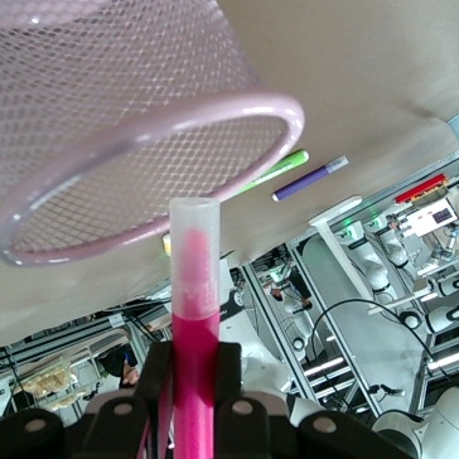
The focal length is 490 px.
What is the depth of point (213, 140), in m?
0.16
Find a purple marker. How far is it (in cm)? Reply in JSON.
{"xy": [328, 168], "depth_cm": 77.6}
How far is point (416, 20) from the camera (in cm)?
38.1
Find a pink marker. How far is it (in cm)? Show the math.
Position in the image: (193, 217)
Edges: (173, 340), (217, 340)
Apparent span = 217 − 173 = 44 px
Real span ≈ 1.3 cm
Depth = focal length × real span / apparent span = 490 × 1.3 / 44 = 14.5 cm
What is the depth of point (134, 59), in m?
0.11
